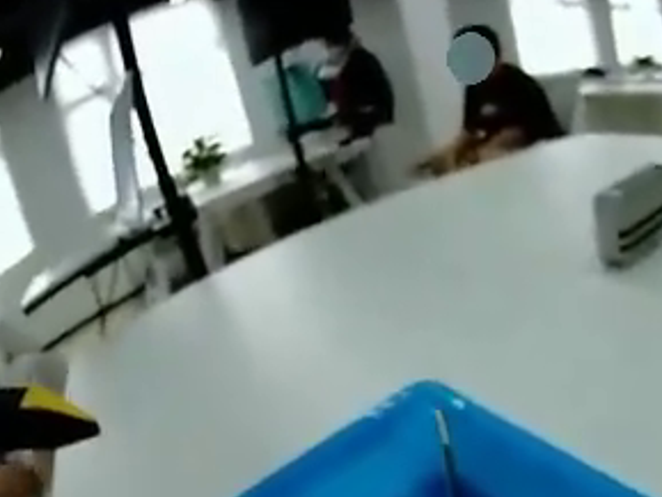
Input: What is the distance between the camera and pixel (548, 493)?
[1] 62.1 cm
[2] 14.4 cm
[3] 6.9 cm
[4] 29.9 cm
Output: 2
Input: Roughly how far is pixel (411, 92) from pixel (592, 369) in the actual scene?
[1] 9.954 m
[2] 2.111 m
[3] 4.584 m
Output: 3
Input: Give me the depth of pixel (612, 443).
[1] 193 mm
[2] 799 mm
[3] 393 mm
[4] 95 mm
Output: 1
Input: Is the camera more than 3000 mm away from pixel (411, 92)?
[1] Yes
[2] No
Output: 1
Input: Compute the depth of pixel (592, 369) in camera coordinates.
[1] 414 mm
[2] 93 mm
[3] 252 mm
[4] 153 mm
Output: 3
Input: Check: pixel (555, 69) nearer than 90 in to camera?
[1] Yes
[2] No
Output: 2
